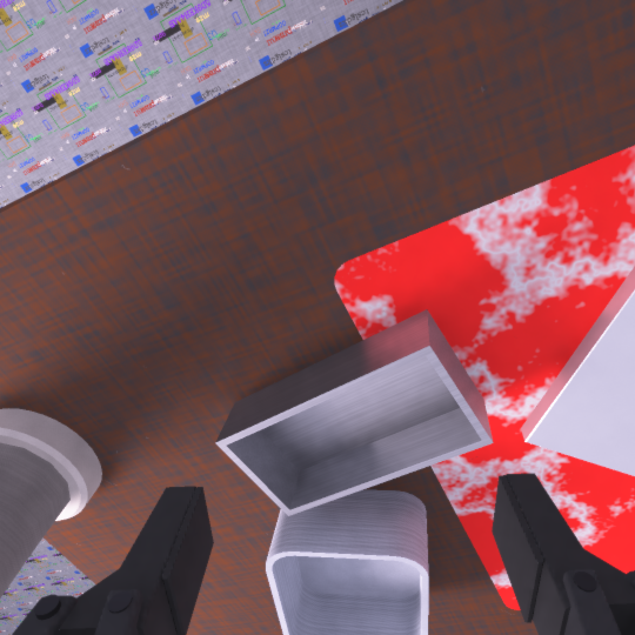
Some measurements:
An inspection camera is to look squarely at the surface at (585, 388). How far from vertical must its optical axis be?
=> 0 deg
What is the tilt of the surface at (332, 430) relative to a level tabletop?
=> 0 deg
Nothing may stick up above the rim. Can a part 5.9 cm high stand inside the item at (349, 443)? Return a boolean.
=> false
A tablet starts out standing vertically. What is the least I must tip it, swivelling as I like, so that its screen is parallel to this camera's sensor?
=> 58 deg
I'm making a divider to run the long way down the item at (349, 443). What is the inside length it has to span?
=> 12.3 cm
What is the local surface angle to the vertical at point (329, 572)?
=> 90 deg
